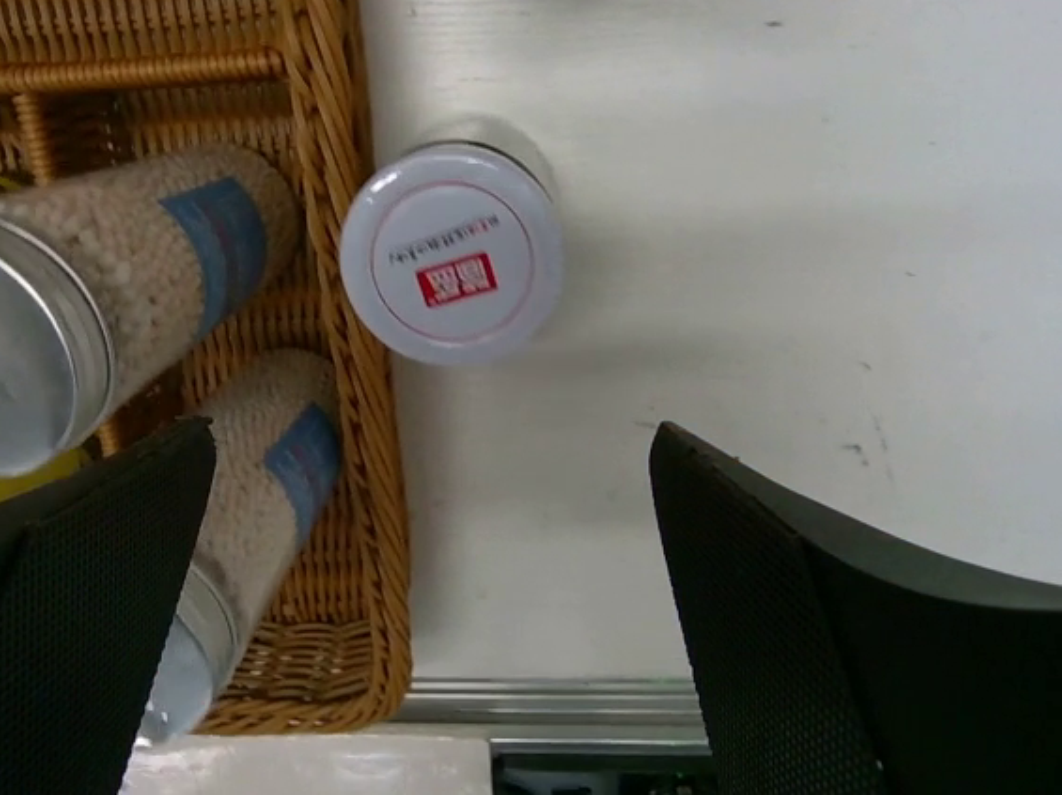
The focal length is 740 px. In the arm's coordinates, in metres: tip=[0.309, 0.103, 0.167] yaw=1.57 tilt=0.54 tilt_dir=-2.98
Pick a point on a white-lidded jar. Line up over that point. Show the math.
White-lidded jar: pixel (450, 245)
Going straight down, the gripper lands at: (461, 337)
Gap right in the picture ≈ -0.003 m
Gap up in the picture ≈ 0.026 m
Picture right, in the arm's axes = (cos(yaw), sin(yaw)) = (cos(1.57), sin(1.57)) = (0.001, 1.000)
Picture up, in the arm's axes = (-sin(yaw), cos(yaw)) = (-1.000, 0.001)
Move = gap right * picture right + gap up * picture up = -0.003 * (0.001, 1.000) + 0.026 * (-1.000, 0.001) = (-0.026, -0.003) m
Goal = tip + move = (0.309, 0.103) + (-0.026, -0.003) = (0.283, 0.100) m
Distance to move = sqrt((-0.026)^2 + (-0.003)^2) = 0.026 m
Lined up to begin with (within 0.02 m)? 0.026 >= 0.02, so no
